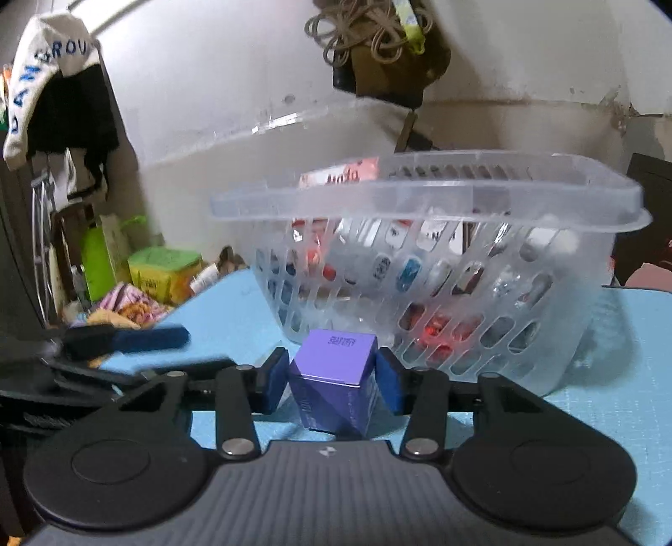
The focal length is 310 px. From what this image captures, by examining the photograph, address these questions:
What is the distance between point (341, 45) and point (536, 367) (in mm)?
710

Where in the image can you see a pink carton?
(340, 174)

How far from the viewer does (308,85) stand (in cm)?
77.8

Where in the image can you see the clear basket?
(420,197)

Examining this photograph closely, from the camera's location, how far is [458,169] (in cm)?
26.1

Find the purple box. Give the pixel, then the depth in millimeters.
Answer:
(333, 378), 117 millimeters

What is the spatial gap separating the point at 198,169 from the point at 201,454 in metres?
1.046

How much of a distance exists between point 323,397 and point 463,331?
7.9 cm

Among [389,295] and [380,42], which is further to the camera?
[380,42]

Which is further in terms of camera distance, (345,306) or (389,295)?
(345,306)

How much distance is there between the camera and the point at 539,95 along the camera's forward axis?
663 millimetres

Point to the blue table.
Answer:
(608, 420)

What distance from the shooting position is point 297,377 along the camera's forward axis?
120 millimetres

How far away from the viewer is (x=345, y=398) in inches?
4.63

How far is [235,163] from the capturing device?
0.902m

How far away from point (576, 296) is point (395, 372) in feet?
0.296

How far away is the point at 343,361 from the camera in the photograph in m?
0.124

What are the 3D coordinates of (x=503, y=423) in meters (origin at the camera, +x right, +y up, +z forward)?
(0.039, -0.033, 0.058)

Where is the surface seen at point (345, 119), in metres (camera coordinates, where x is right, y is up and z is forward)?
(0.037, 0.453, 0.808)

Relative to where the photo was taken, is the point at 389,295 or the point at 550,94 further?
the point at 550,94

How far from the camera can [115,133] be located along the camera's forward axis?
821 millimetres
